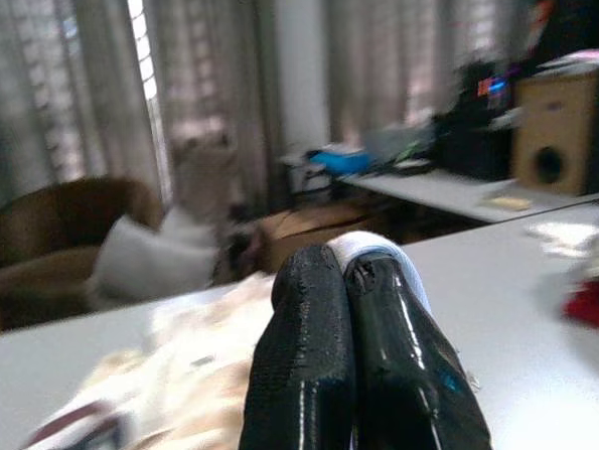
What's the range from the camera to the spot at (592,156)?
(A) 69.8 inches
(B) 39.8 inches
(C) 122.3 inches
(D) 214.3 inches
(B) 39.8 inches
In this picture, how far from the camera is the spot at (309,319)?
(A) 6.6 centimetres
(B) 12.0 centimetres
(A) 6.6 centimetres
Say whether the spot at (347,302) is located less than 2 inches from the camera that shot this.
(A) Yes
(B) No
(B) No
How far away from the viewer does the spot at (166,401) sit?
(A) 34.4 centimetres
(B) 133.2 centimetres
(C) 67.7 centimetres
(A) 34.4 centimetres
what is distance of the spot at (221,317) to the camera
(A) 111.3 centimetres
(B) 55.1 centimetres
(B) 55.1 centimetres
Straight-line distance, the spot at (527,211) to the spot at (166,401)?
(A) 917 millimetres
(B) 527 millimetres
(A) 917 millimetres
